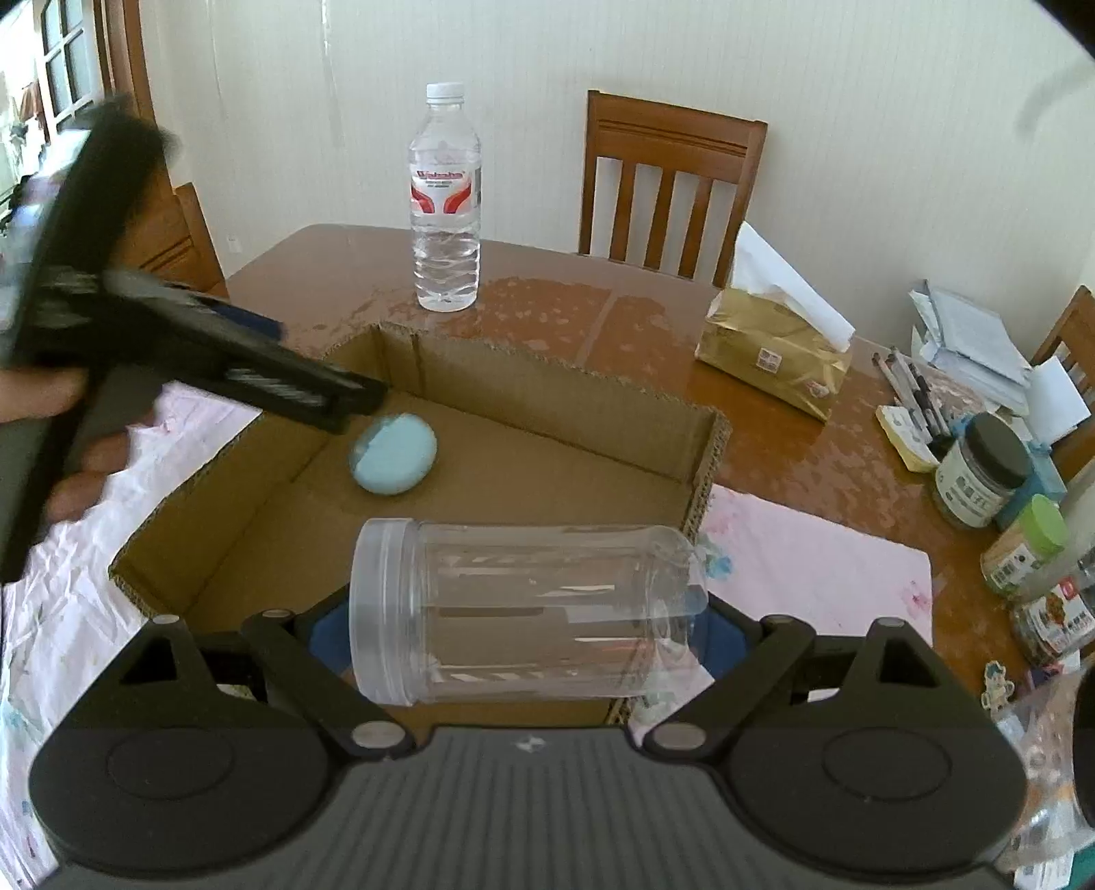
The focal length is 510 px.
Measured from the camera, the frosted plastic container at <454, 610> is 11.0cm away.
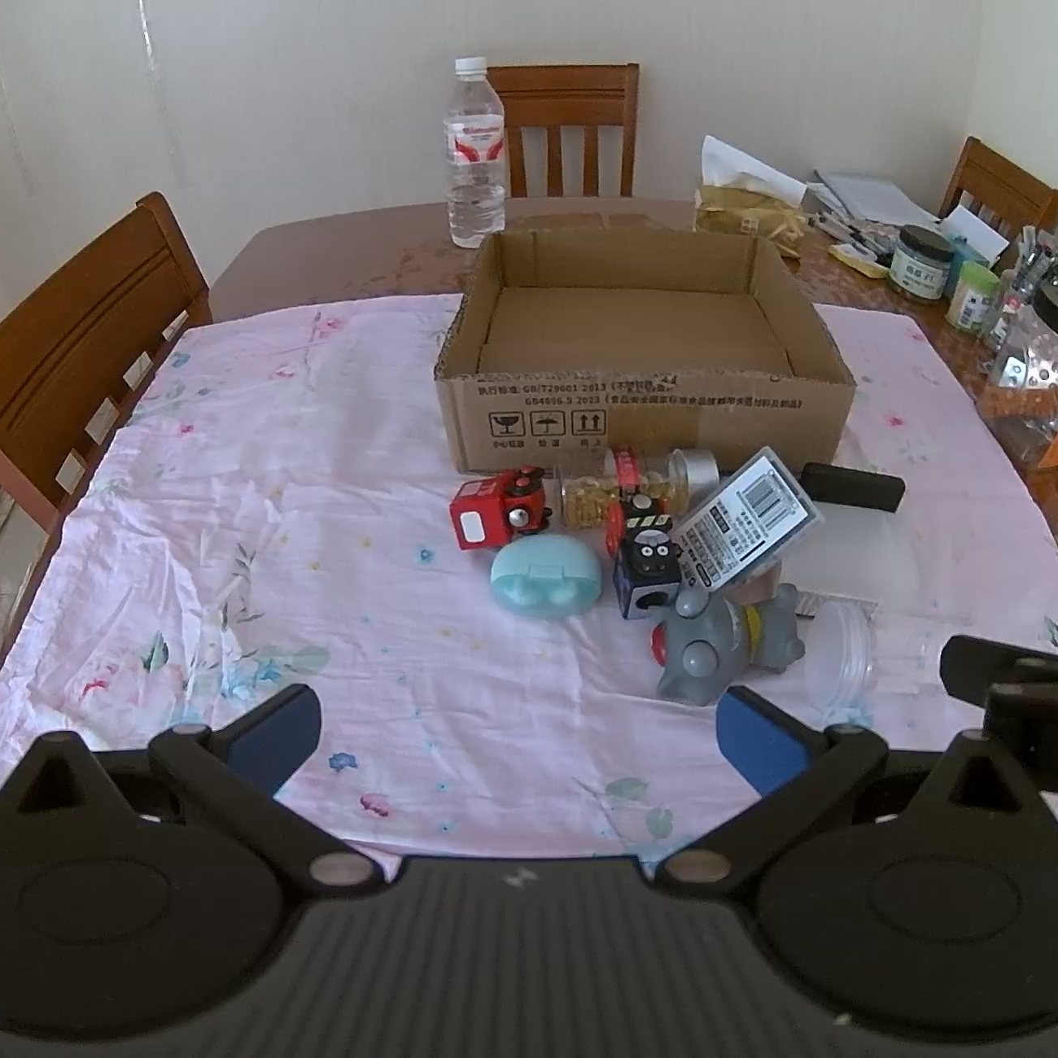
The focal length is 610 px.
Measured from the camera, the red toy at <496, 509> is 31.9cm away.
